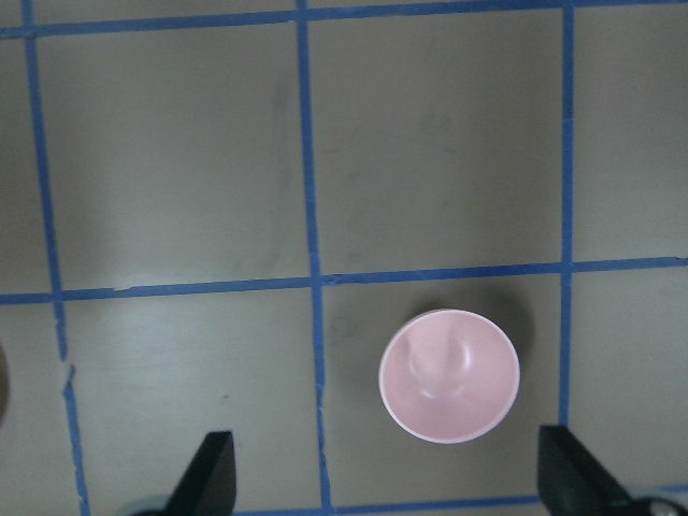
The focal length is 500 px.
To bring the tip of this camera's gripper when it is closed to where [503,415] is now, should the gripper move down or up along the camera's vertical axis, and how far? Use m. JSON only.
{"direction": "down", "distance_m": 0.083}

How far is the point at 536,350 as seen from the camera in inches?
18.94

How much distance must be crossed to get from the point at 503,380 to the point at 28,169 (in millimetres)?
477

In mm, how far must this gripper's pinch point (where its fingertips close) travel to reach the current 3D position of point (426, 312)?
311

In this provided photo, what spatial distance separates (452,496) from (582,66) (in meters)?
0.43

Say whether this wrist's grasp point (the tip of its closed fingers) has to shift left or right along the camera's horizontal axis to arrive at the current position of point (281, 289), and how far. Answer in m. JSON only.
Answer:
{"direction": "left", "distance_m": 0.073}

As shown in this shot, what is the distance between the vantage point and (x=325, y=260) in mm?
469

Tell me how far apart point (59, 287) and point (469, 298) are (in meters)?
0.39

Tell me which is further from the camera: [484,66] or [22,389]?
[22,389]

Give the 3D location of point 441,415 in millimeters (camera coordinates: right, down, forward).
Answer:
(90, 147, 470)

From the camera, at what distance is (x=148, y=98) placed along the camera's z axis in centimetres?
45.0

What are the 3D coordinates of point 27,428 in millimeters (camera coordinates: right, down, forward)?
(-314, 167, 490)

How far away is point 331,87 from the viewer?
448 millimetres

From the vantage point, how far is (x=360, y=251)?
46.7 centimetres

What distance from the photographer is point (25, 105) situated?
0.45 metres

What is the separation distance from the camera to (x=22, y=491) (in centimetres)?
49.9

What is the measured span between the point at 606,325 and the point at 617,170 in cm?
14.6

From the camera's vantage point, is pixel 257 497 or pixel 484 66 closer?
pixel 484 66

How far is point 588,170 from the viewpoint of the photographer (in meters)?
0.46

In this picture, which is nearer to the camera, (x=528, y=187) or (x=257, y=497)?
(x=528, y=187)

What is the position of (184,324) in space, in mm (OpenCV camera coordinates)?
(-154, 61, 476)

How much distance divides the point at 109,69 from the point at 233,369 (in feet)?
0.98

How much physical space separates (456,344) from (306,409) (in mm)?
158

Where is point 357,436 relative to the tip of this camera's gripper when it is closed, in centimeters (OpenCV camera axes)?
(0.0, 11.7, 33.1)

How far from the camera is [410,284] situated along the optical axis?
47.2cm
